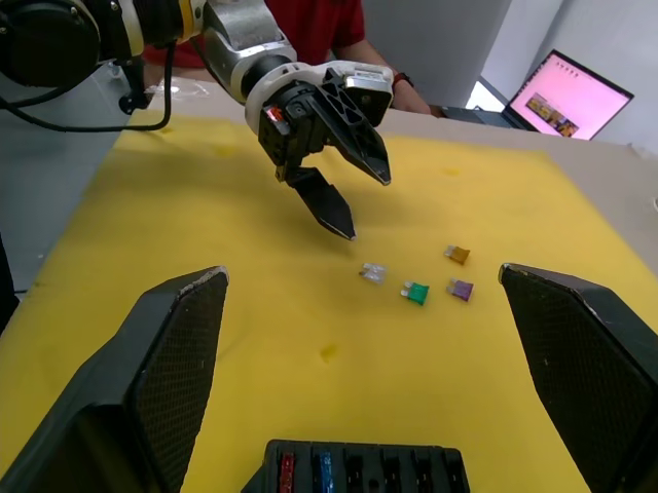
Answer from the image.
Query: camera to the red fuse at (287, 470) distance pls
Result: 170 millimeters
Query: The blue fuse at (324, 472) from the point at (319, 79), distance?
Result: 248 millimeters
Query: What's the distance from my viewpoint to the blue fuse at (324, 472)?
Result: 172 millimeters
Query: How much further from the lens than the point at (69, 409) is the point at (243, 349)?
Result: 180 millimeters
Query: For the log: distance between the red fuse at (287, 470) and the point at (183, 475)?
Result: 111 millimeters
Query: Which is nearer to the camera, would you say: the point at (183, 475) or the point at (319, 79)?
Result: the point at (183, 475)
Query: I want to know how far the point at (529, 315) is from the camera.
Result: 91 millimeters
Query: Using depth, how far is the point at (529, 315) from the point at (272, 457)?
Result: 134 millimeters
